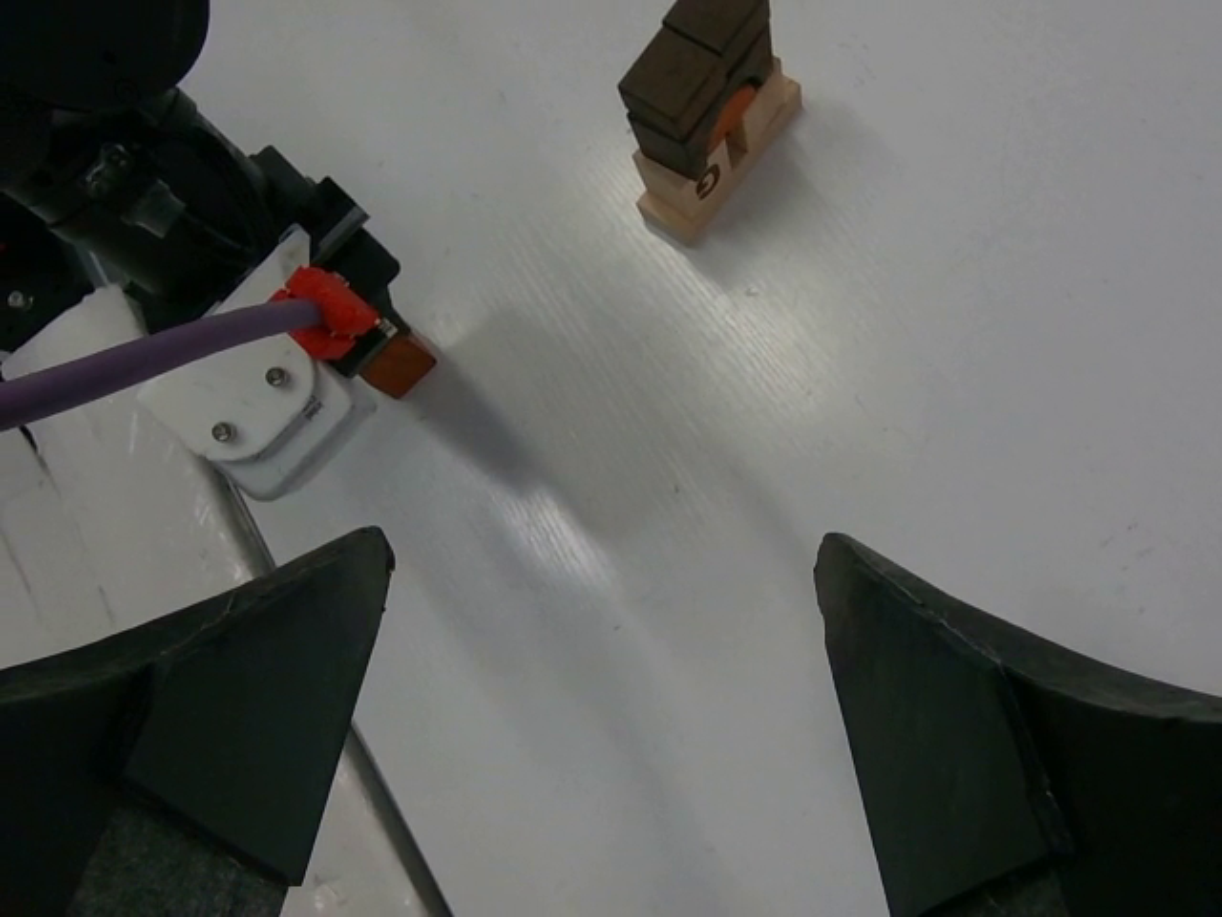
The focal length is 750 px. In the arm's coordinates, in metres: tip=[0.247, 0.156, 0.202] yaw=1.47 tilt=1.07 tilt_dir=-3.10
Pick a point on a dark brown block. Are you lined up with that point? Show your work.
Dark brown block: pixel (673, 85)
Spot straight below the gripper: (727, 572)
Gap right in the picture ~ -0.005 m
Gap up in the picture ~ 0.178 m
Picture right, in the arm's axes = (cos(yaw), sin(yaw)) = (cos(1.47), sin(1.47)) = (0.101, 0.995)
Picture up, in the arm's axes = (-sin(yaw), cos(yaw)) = (-0.995, 0.101)
Move = gap right * picture right + gap up * picture up = -0.005 * (0.101, 0.995) + 0.178 * (-0.995, 0.101) = (-0.178, 0.013) m
New position = tip + move = (0.247, 0.156) + (-0.178, 0.013) = (0.069, 0.169) m
Length of the move = sqrt((-0.178)**2 + 0.013**2) = 0.178 m
Lined up (within 0.02 m)? 0.178 >= 0.02, so no
